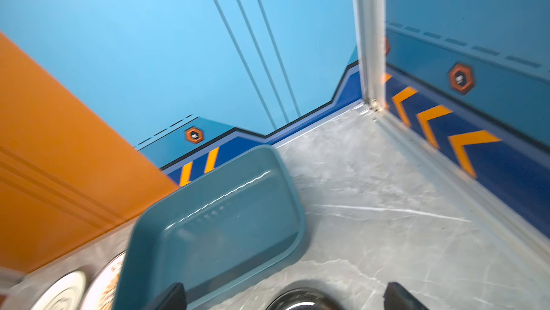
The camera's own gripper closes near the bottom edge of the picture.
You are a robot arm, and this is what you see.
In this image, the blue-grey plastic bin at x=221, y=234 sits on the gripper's left.
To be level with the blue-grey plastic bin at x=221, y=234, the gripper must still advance 26.7 centimeters.
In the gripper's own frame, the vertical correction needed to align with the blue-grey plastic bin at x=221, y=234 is 20.3 centimeters down.
